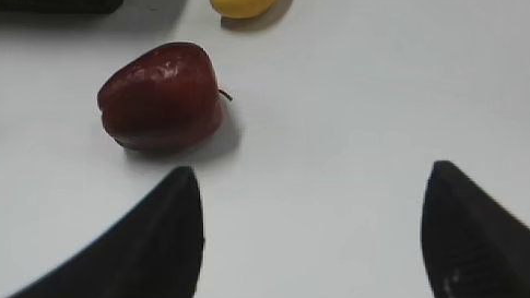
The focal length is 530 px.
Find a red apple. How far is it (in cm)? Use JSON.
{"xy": [163, 97], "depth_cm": 33.8}
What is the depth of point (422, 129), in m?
0.41
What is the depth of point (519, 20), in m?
0.49
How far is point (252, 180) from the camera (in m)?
0.37
